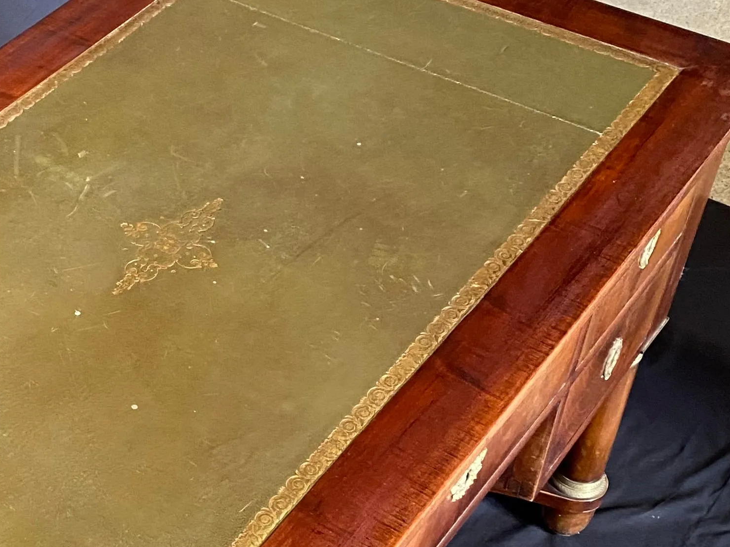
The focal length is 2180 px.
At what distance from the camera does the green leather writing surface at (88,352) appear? Roughly 2.05 metres.
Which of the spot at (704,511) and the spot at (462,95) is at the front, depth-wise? The spot at (462,95).
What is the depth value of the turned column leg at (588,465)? Roughly 2.65 metres.
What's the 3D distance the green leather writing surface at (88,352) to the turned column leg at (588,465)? Roughly 0.86 metres.
